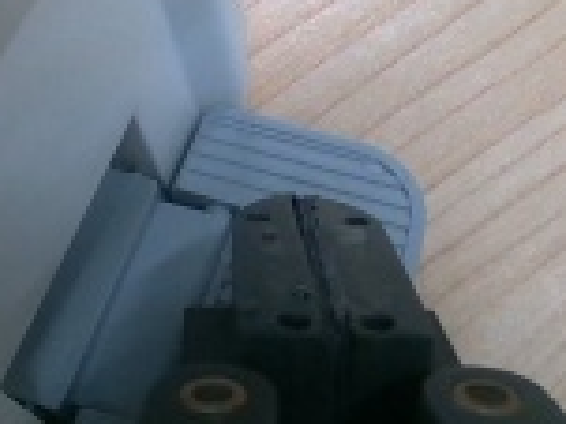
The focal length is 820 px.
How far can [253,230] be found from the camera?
9.3 centimetres

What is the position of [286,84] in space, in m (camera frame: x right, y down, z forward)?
(0.000, -0.023, 0.149)

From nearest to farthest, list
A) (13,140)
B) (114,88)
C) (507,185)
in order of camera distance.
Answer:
(13,140), (114,88), (507,185)

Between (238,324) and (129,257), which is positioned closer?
(238,324)

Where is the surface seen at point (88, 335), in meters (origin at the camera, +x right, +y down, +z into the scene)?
(-0.023, 0.015, 0.094)

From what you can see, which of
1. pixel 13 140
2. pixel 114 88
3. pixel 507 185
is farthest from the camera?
pixel 507 185

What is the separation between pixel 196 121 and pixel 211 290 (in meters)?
0.03

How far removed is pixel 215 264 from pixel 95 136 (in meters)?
0.02

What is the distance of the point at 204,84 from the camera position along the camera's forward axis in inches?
4.86

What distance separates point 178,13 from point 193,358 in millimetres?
51

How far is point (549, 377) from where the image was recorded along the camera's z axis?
0.385 feet

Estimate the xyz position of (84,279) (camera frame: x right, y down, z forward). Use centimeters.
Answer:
(-2.4, 0.8, 9.7)

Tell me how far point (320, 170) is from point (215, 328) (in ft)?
0.12

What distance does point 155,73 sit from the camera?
11.1cm

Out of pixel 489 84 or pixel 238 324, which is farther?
pixel 489 84

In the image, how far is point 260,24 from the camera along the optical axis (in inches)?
6.20

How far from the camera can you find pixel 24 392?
9.0 centimetres

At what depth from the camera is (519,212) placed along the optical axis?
0.13 m

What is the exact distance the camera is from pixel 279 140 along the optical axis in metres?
0.13

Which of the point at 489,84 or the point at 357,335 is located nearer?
the point at 357,335

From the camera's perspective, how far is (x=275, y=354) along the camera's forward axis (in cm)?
7.5

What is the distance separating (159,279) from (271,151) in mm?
31
